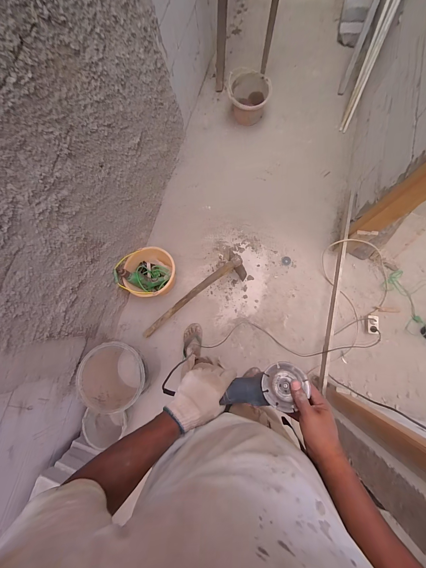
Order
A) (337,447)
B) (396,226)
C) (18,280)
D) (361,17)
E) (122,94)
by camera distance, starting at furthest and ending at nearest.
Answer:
1. (361,17)
2. (396,226)
3. (122,94)
4. (18,280)
5. (337,447)

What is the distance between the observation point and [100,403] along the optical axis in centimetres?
108.1

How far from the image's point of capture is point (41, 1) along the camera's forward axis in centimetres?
59.1

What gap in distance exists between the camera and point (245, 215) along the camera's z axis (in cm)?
150.2

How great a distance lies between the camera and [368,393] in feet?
4.170

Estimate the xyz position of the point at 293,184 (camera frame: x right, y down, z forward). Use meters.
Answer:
(0.535, -0.661, 1.538)

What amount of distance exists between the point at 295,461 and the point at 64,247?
3.037 feet

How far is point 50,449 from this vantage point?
1093mm

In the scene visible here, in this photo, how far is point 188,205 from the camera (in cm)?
152.5

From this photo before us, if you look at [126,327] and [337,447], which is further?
[126,327]

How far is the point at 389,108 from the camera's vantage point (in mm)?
1104

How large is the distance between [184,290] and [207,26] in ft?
5.732

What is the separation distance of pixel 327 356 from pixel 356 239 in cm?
60.9

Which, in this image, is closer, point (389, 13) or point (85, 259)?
point (85, 259)

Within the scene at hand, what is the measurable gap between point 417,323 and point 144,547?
5.388 feet

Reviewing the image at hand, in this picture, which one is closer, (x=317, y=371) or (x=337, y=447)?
(x=337, y=447)

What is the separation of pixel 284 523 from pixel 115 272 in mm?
1145

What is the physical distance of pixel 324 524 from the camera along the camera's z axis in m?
0.289

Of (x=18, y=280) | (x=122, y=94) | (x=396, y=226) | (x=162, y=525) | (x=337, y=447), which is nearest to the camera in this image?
(x=162, y=525)

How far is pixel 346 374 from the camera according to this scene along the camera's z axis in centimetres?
130.4

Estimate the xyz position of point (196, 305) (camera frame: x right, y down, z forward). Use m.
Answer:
(-0.099, 0.133, 1.396)

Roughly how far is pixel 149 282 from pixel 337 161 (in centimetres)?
142.9

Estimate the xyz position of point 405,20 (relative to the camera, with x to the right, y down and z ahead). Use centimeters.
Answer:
(95.3, -130.7, 114.4)
